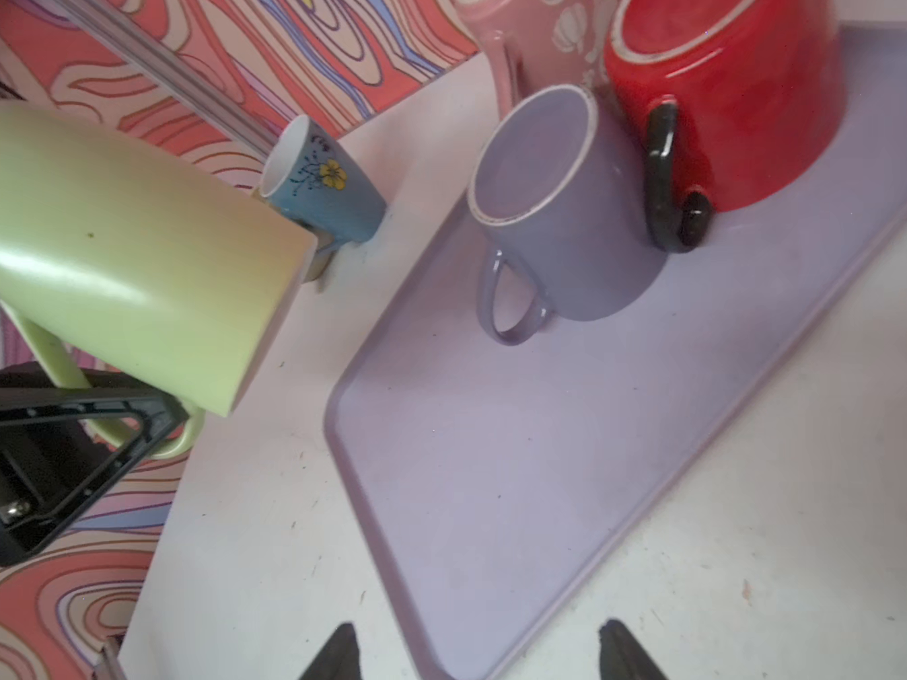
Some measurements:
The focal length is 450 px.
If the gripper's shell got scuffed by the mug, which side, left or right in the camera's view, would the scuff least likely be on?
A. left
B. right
B. right
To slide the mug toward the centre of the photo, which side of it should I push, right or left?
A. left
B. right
A. left
